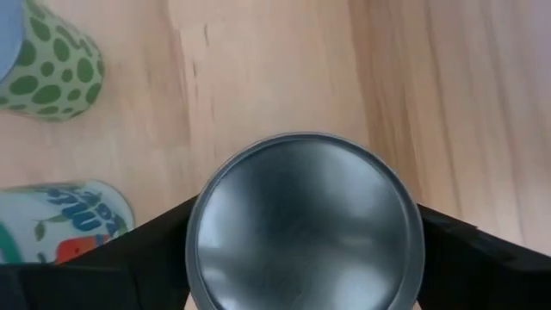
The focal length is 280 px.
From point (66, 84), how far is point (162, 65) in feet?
0.17

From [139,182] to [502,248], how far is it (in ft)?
0.58

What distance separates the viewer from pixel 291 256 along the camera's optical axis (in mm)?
78

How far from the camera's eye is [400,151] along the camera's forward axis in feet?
0.60

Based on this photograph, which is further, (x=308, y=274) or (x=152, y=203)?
(x=152, y=203)

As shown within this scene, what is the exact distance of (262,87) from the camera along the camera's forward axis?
0.584 feet

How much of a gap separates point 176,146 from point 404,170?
0.15 m

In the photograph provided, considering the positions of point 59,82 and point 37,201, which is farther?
point 59,82

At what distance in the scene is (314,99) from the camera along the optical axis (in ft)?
0.59

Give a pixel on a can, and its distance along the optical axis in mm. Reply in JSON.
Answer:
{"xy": [306, 228], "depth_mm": 79}

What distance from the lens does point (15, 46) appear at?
0.12 metres

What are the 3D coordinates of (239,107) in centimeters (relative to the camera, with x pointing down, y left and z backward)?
(-3.1, 2.1, -17.8)

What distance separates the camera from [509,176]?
184 mm

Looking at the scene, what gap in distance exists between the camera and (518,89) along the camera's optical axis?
0.604 feet

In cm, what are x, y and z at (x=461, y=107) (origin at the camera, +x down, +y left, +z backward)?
(-3.3, -12.6, -18.3)

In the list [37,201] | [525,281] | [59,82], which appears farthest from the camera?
[59,82]

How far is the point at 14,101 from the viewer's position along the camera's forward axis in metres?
0.13

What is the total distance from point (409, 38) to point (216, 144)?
0.14 m
